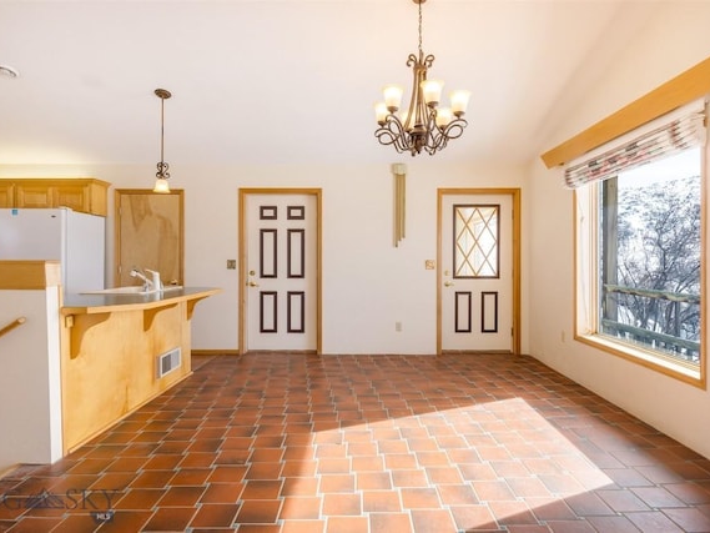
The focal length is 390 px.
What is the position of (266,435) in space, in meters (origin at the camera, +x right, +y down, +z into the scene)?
(-0.58, 1.10, 2.57)

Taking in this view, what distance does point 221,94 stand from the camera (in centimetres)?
362

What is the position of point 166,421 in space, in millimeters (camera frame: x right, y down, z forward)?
(-1339, 1102, 2822)

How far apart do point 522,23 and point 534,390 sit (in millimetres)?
2967

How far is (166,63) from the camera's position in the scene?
127 inches

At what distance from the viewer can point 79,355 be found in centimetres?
245

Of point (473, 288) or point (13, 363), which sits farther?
point (473, 288)

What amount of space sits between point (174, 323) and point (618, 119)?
13.4ft

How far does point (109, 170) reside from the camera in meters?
4.75

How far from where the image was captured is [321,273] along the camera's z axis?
4712 millimetres

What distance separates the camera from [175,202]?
4746mm

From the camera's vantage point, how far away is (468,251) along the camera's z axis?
189 inches

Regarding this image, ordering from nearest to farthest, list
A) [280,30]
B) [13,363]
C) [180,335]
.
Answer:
[13,363] → [280,30] → [180,335]

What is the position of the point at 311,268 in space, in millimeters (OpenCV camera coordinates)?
(-536, 31, 4857)

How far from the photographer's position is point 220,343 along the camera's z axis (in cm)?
477

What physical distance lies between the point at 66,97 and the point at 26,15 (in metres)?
0.89

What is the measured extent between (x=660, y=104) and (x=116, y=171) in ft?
17.5

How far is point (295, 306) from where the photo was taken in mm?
4866

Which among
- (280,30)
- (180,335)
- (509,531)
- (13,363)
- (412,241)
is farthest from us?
(412,241)

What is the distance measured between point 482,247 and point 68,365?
4.15 meters

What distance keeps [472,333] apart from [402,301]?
980 millimetres

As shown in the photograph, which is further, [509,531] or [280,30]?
[280,30]
